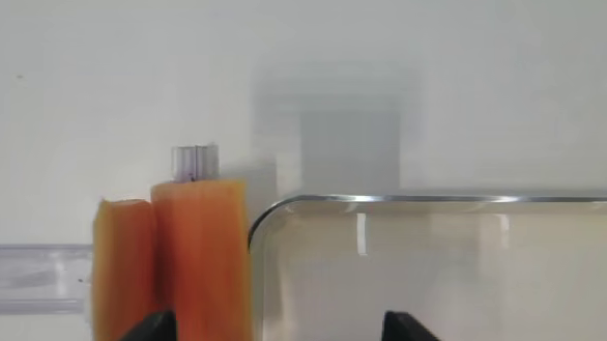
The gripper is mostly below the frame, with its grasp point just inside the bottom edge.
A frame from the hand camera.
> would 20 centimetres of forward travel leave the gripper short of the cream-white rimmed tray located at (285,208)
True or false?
false
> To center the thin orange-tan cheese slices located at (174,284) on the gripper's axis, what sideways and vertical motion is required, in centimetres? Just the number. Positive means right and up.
[-4.4, -3.8]
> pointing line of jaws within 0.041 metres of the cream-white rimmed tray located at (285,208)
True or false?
true
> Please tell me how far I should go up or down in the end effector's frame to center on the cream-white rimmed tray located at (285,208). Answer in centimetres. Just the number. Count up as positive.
-2.2
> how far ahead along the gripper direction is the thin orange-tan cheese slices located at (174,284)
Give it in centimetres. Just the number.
9.0
